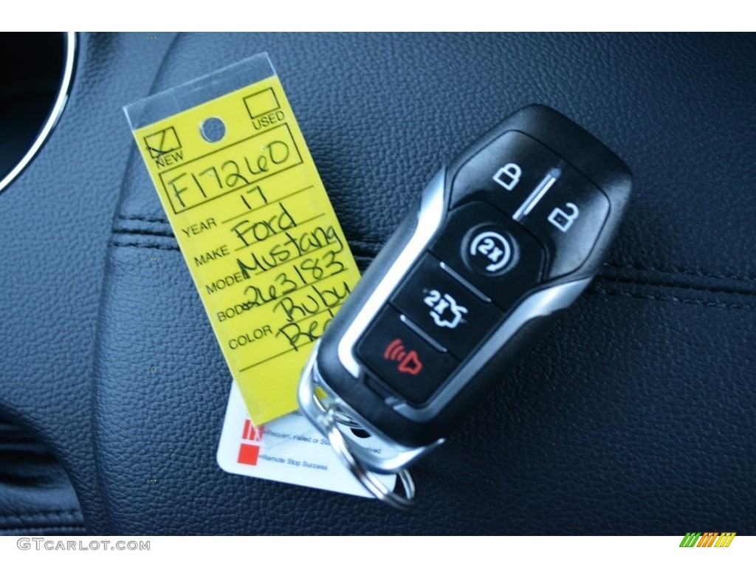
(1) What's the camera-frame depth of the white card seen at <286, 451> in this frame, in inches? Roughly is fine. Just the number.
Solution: 10
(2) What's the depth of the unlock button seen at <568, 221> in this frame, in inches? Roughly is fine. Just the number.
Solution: 9
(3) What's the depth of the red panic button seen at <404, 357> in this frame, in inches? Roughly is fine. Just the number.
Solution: 9
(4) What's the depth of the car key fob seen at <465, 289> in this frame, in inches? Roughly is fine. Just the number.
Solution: 9
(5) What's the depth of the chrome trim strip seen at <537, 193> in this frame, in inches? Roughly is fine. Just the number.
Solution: 9
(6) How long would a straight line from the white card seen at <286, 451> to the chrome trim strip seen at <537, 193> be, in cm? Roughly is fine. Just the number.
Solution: 8
